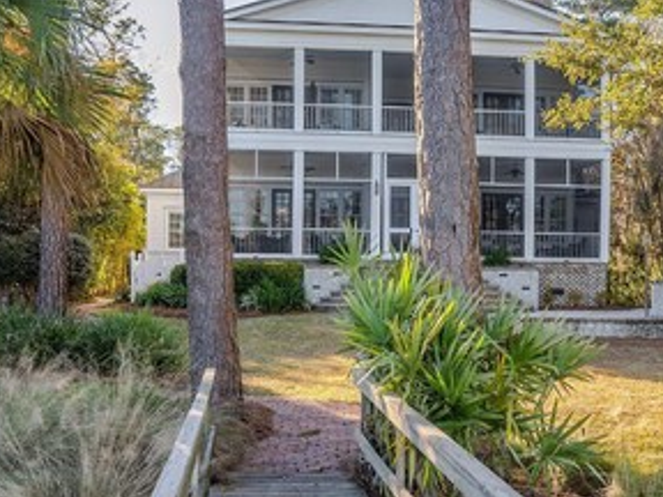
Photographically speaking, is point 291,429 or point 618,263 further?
point 618,263

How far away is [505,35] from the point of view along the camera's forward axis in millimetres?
20243

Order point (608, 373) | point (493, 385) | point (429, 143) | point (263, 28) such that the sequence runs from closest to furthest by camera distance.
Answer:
point (493, 385) < point (429, 143) < point (608, 373) < point (263, 28)

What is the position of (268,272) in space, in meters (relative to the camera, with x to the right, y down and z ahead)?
(-1.53, 0.61, 18.57)

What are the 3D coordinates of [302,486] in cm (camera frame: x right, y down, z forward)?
(-22, 180, 569)

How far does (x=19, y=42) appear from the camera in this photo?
5.78 metres

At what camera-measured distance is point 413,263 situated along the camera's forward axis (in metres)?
5.26

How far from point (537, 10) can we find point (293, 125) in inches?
284

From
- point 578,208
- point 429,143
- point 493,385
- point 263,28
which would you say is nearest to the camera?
point 493,385

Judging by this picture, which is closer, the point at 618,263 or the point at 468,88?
the point at 468,88

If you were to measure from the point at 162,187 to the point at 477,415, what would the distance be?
825 inches

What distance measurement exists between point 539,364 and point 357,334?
121 cm

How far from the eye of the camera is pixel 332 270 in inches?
762

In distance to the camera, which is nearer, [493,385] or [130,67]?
[493,385]

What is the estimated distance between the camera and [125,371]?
6650 millimetres

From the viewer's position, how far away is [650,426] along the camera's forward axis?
6931mm

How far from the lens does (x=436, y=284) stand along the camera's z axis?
16.9ft

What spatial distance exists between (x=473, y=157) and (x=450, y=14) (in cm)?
121

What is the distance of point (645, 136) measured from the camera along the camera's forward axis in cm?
2159

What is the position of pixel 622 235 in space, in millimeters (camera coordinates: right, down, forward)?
(10111, -409, 26555)

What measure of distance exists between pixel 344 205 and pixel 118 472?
19.4 m

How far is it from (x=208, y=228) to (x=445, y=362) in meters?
3.58

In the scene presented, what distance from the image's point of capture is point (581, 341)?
190 inches
